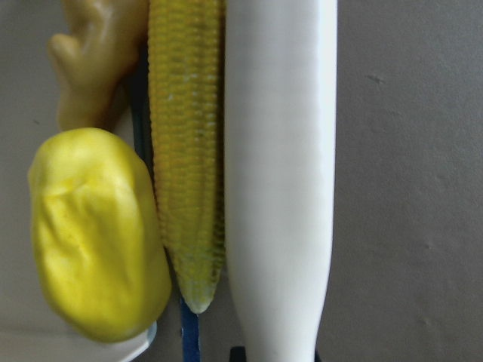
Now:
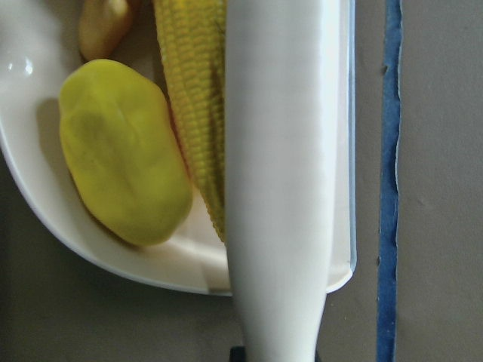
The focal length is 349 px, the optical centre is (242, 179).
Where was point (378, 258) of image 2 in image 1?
[181, 328]
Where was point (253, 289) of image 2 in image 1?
moved
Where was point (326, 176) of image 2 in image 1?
moved
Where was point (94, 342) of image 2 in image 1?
out of view
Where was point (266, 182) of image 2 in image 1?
moved
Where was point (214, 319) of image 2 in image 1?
out of view
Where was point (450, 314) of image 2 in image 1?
out of view
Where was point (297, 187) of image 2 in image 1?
moved
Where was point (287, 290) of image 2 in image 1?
moved
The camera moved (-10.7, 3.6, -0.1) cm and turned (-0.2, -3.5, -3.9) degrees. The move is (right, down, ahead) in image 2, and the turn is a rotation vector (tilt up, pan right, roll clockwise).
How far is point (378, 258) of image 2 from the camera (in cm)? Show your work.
In image 1: (181, 328)
Lens distortion: small
Without the rotation = (181, 328) rotated by (0.2, 3.5, 3.9) degrees = (193, 321)
Shift in x = 193 - 378 = -185 px
Pixels from centre = 193 - 242 = -49 px
Depth = (focal length * move right - pixels from centre * move ahead) / shift = (349 * (-10.7) - (-49) * (-0.1)) / (-185) = (-3734.3 - 4.9) / (-185) = -3739.2 / (-185) = 20.2 cm
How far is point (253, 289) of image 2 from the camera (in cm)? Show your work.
In image 1: it moved, so can't triangulate
Depth ~ 10.3 cm
